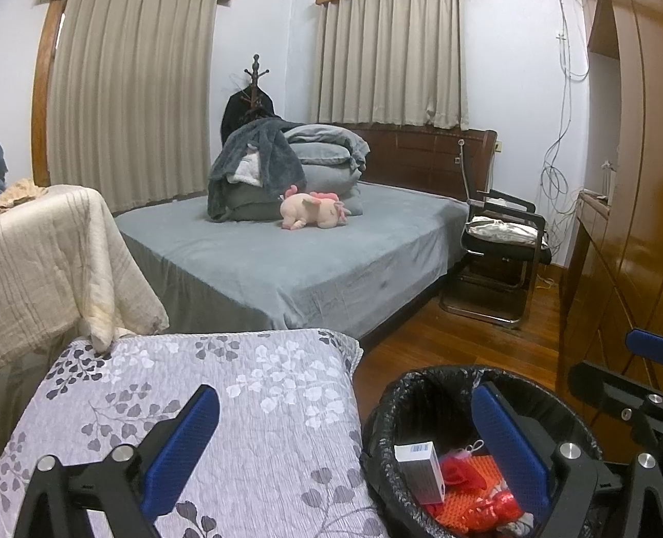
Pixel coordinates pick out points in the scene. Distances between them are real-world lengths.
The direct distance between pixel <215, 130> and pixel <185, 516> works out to 3.053 m.
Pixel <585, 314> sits 0.954 m from the camera.
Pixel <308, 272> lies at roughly 0.933 m from the camera.
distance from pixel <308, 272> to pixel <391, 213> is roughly 0.897 m
